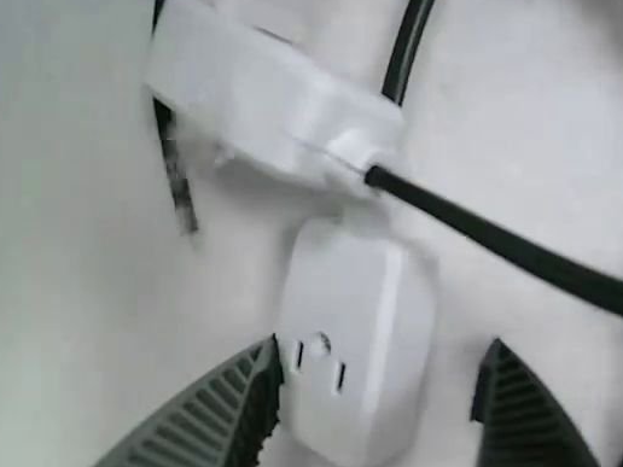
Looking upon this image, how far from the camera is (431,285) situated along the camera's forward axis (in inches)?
5.33

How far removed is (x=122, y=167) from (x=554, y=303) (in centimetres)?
13.5

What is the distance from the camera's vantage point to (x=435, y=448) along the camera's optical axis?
0.147 m

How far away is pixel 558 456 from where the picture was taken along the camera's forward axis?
0.087m

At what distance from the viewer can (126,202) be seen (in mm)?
180

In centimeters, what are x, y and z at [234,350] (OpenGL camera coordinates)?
(-2.4, -3.7, -17.1)

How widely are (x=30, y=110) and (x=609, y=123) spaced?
0.571ft

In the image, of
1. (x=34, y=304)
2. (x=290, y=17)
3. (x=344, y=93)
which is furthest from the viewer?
(x=34, y=304)

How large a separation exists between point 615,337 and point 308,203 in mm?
86

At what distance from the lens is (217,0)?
15.8 cm

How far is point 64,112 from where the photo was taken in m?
0.181

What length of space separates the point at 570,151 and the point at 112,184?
0.137 m

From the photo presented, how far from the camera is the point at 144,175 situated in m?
0.177

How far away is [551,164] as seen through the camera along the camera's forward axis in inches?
5.25

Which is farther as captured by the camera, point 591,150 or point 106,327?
point 106,327

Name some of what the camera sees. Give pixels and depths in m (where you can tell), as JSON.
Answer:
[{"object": "black cord", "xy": [505, 249]}, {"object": "outlet socket", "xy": [351, 317], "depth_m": 0.130}]

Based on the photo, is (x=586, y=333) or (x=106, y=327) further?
(x=106, y=327)

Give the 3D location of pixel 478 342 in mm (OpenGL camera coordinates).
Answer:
(44, -29, -142)
